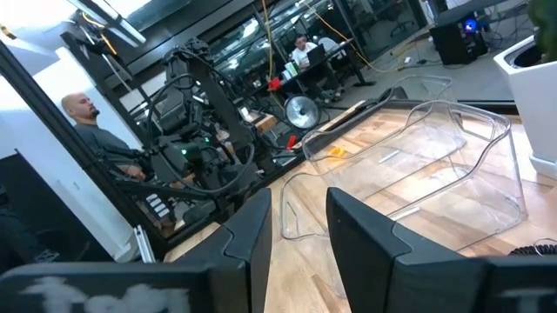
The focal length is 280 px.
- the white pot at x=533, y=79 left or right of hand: right
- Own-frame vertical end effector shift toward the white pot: up
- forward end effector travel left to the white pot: 16.6 cm
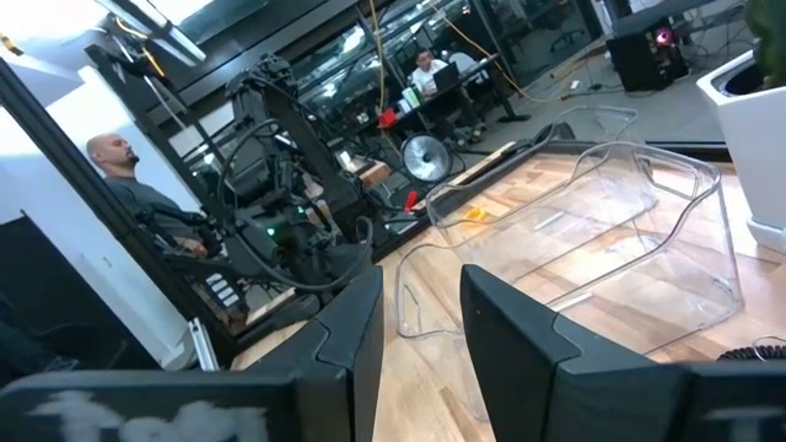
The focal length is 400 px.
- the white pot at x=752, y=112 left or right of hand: right
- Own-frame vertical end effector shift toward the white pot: up
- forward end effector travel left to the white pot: 16.6 cm
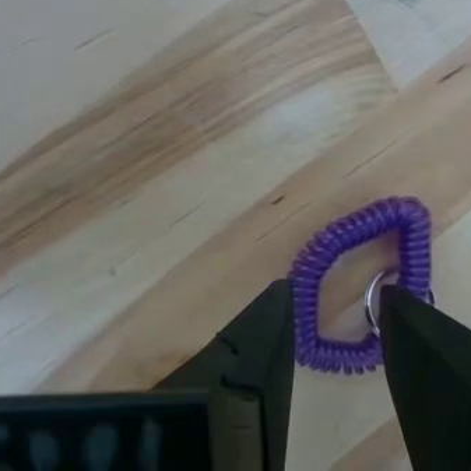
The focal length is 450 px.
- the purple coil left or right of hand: right
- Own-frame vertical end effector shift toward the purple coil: up
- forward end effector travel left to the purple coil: 2.4 cm
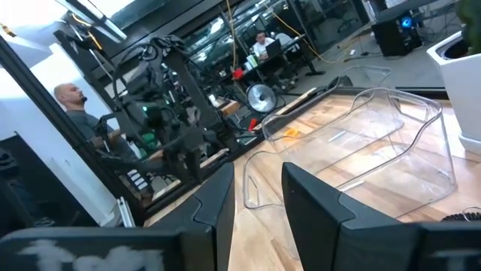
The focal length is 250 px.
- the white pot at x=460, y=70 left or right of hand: right
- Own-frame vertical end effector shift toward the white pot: up
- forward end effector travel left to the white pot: 16.7 cm
